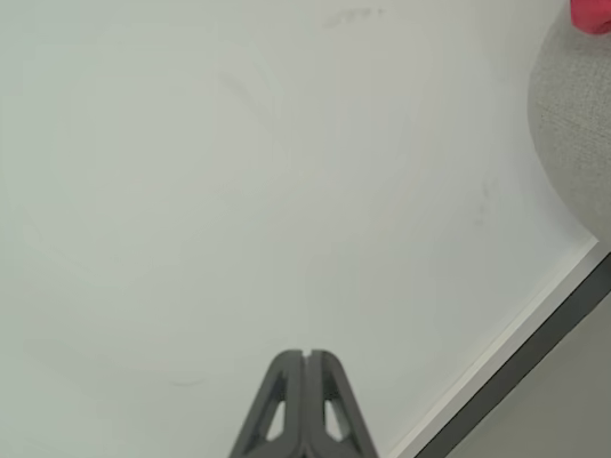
> Estimate depth: point column 47, row 394. Give it in cm. Digits only.
63.4
> Checking: how far is point column 146, row 304 from my camera right now? Give it in cm. Digits only.
60.4
> Check whether point column 143, row 382 lies at a greater depth than point column 29, row 149. True or false?
True.
> how far between point column 29, row 149 and point column 146, row 304
Give it in cm. Digits only.
18.8
> How far away from the viewer does point column 509, row 81 sit? Give it in cm. Digits only.
55.9
